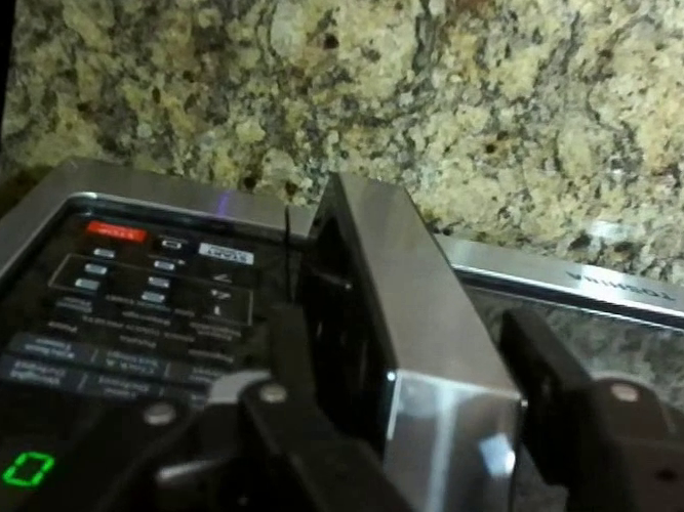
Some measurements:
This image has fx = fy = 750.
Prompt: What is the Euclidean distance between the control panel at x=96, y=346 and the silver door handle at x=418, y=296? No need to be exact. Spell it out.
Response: Eight centimetres.

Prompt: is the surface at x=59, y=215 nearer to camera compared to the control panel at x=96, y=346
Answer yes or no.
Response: No.

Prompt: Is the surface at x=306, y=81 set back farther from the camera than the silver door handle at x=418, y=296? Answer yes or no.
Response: Yes.

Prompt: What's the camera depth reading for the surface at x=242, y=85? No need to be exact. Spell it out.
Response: Thirty-five centimetres.

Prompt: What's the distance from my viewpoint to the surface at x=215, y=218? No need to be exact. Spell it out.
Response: Twenty-nine centimetres.

